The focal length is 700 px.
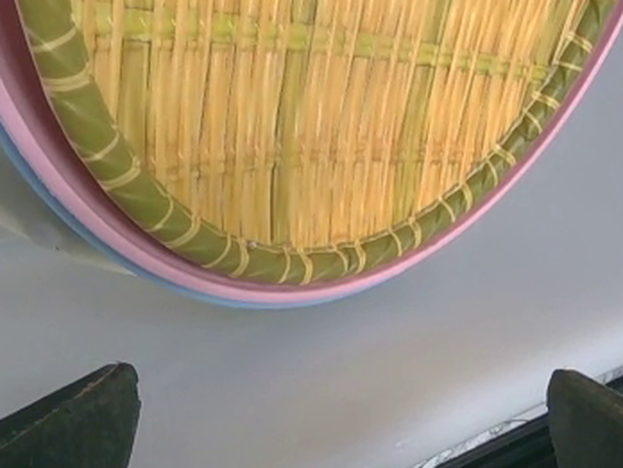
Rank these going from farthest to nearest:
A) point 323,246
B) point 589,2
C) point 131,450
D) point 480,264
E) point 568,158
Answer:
point 568,158
point 480,264
point 589,2
point 323,246
point 131,450

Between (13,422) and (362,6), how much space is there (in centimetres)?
12.6

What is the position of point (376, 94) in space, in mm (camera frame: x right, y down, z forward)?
(18, -37, 193)

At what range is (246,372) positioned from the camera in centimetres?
18.7

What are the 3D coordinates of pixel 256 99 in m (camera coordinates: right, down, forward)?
(-0.013, -0.031, 0.169)

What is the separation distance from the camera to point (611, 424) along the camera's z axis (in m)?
0.109

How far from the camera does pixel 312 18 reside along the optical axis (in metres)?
0.171

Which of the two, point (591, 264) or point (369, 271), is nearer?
point (369, 271)

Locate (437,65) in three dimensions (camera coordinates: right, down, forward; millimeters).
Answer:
(36, -47, 202)

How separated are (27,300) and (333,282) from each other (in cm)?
9.6

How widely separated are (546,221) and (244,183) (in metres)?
0.142

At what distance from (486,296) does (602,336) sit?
38 millimetres

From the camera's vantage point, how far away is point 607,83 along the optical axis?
0.946 feet

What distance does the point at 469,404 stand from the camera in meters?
0.185

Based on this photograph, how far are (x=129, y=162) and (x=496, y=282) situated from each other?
13.6 centimetres

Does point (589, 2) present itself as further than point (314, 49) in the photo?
Yes

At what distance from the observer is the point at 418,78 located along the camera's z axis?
20.0cm

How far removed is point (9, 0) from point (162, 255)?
6.1 cm

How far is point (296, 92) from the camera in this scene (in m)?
0.177

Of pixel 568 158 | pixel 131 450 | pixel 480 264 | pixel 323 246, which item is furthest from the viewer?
pixel 568 158

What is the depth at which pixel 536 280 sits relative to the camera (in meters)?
0.237

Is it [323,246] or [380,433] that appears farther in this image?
[323,246]

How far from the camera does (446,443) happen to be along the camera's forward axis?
181 millimetres
